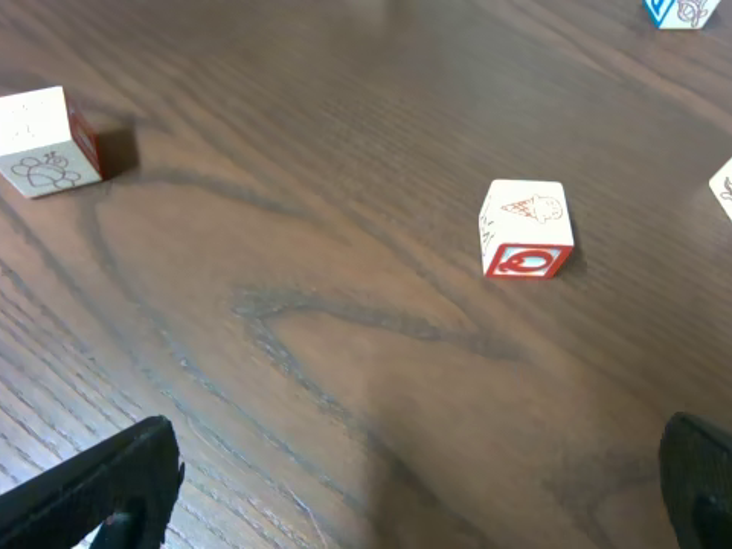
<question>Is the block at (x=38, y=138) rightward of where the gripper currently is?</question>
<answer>no</answer>
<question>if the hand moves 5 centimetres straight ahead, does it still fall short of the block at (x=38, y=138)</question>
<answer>yes</answer>
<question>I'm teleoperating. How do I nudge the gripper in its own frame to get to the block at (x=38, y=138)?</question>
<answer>left 14.6 centimetres, up 4.0 centimetres, forward 12.2 centimetres</answer>
